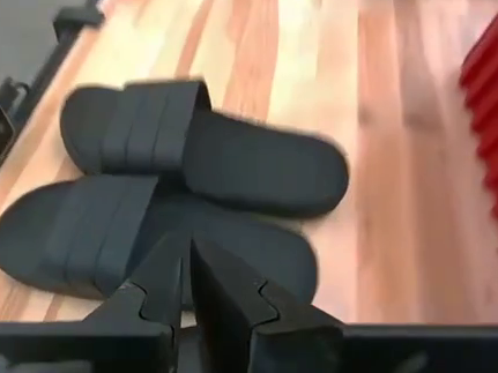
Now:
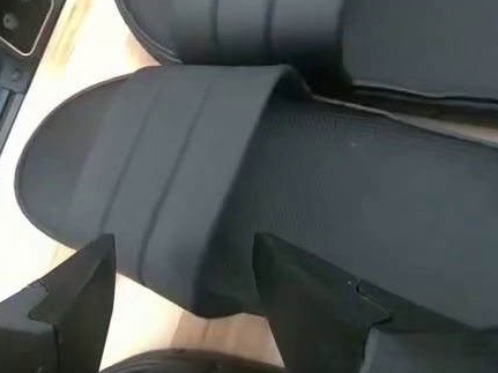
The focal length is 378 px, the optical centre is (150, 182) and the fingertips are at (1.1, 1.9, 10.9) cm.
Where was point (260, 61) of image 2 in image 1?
[147, 173]
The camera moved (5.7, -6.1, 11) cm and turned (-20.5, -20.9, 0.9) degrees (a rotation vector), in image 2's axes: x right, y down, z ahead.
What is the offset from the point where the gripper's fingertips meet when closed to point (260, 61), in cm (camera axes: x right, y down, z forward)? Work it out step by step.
Same point in image 1: (147, 173)
Lens distortion: small
Without the rotation = (147, 173) rotated by (20.5, 20.9, -0.9) degrees = (297, 22)
Shift in y = 22 - 61 = -39 px
Pixels from centre = 22 - 182 = -160 px
Depth = (focal length * move down - pixels from centre * move ahead) / shift = (378 * (-6.1) - (-160) * 11) / (-39) = (-2305.8 - (-1760)) / (-39) = -545.8 / (-39) = 14.0 cm
Right of the camera = (x - centre x) * depth / focal length = (260 - 150) * 14.0 / 378 = 4.1 cm
Down from the camera = (y - centre y) * depth / focal length = (61 - 182) * 14.0 / 378 = -4.5 cm
Offset = (right, down, depth) - fingertips = (4.1, -4.5, 14.0) - (1.1, 1.9, 10.9) = (3.0, -6.4, 3.1) cm
If I closed now, would that point be between the fingertips? no
